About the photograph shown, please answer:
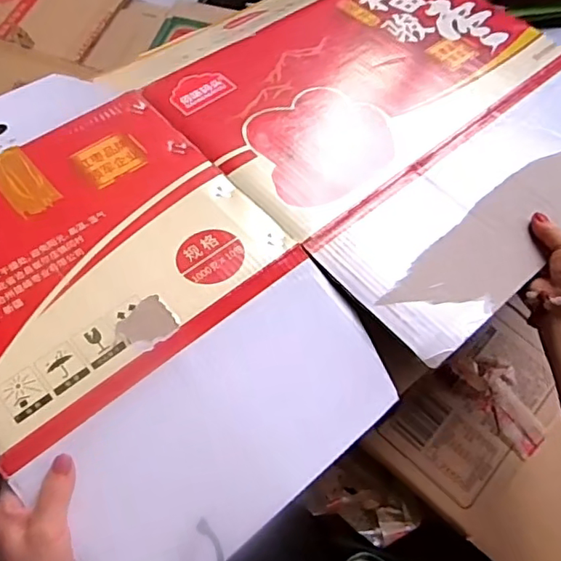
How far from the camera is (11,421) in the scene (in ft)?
1.279

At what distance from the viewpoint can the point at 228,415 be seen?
0.437m

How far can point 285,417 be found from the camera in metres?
0.447

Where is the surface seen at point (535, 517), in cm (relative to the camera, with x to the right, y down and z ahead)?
(25.1, 23.7, 53.7)

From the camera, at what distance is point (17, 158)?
52.3 centimetres

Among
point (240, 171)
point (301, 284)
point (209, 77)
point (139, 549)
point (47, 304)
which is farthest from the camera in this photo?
point (209, 77)

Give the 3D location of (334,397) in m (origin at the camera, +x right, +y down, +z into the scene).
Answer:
(0.046, 0.101, 0.460)

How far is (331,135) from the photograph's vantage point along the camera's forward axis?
1.973 ft

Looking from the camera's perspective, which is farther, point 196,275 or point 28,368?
point 196,275

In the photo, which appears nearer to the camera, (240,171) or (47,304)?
(47,304)

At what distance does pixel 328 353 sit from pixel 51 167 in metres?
0.324

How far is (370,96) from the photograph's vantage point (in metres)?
0.637

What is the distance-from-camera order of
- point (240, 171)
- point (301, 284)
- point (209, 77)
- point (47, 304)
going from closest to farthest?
point (47, 304) < point (301, 284) < point (240, 171) < point (209, 77)

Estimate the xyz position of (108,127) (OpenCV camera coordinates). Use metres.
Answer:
(-0.181, -0.159, 0.564)

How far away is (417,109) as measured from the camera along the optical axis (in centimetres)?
63.7

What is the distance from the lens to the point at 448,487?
1.775 feet

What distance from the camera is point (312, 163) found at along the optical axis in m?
0.578

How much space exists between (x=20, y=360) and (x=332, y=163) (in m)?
0.362

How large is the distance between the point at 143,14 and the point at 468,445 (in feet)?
2.593

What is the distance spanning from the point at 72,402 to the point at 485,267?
1.302 feet

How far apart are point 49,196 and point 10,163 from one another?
5.8 centimetres

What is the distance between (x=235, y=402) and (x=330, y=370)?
0.288 ft

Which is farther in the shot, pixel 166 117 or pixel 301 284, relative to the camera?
pixel 166 117
